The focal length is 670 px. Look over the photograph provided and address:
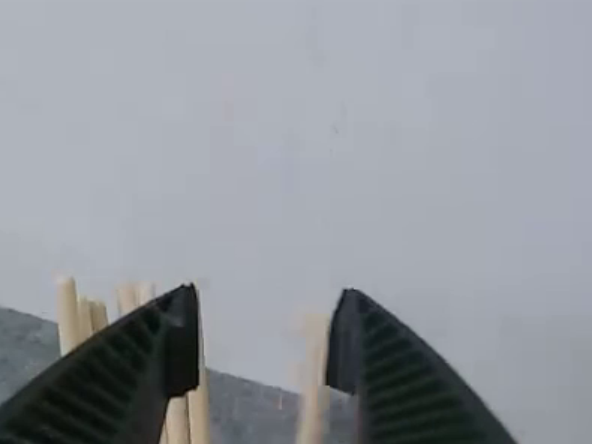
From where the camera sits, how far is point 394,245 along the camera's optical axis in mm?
388

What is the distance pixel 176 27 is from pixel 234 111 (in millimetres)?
56

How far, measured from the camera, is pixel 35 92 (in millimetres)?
417

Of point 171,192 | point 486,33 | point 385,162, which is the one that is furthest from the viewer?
point 171,192

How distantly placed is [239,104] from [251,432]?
0.646 ft

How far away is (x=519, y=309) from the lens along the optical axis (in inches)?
14.97

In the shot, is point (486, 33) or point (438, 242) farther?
point (438, 242)

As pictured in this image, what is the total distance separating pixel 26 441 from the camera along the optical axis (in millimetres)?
84

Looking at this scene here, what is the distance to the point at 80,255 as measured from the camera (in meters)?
0.483

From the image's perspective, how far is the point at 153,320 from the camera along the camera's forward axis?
113 mm

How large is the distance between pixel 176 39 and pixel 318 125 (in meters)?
0.093

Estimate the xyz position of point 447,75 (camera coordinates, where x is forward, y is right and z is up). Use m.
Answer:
(0.325, 0.072, 0.070)

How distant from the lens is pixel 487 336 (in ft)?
1.300

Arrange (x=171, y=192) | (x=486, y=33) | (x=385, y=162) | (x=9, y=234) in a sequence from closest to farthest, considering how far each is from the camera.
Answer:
(x=486, y=33), (x=385, y=162), (x=171, y=192), (x=9, y=234)

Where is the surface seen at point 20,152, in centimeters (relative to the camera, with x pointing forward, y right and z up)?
(44.9, -18.8, 4.7)

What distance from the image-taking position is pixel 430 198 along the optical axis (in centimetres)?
36.4

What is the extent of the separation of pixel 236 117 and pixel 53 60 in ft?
0.405

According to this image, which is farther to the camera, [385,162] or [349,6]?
[385,162]

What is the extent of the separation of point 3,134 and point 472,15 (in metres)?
0.313

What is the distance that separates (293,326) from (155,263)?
4.08 inches

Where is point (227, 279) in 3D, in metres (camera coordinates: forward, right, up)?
(0.447, -0.046, -0.038)

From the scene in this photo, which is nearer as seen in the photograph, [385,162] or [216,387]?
[385,162]

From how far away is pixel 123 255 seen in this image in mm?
469
